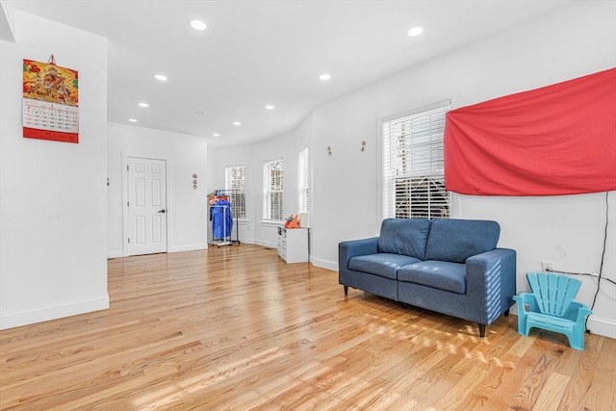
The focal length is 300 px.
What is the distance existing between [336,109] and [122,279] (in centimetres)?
400

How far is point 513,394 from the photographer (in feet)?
5.40

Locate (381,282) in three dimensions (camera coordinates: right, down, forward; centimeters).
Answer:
(74, 77, 300)

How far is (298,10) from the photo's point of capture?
8.38 feet

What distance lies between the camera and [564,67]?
99.0 inches

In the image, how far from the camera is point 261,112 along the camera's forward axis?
17.6 ft

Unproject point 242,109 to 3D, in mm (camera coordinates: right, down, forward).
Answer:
(-1143, -1668, 5191)

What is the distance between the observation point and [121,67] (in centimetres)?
363

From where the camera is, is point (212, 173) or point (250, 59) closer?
point (250, 59)

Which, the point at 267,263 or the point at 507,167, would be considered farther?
the point at 267,263

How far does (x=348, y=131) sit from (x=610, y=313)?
11.0ft

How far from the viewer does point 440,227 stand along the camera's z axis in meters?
3.12

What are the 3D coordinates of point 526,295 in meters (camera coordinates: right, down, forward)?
(1.82, 0.75, 2.51)

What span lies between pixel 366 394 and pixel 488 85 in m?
2.97

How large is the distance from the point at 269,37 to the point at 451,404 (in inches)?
127

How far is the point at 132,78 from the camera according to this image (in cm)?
394

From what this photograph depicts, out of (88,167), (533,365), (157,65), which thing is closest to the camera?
(533,365)

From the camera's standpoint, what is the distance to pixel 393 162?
12.7ft

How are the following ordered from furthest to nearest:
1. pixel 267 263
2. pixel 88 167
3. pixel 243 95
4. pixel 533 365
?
pixel 267 263, pixel 243 95, pixel 88 167, pixel 533 365

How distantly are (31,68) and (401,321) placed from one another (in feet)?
13.2

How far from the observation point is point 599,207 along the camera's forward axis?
235 centimetres

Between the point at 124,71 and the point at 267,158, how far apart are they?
4.00 m

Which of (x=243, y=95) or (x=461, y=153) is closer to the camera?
(x=461, y=153)
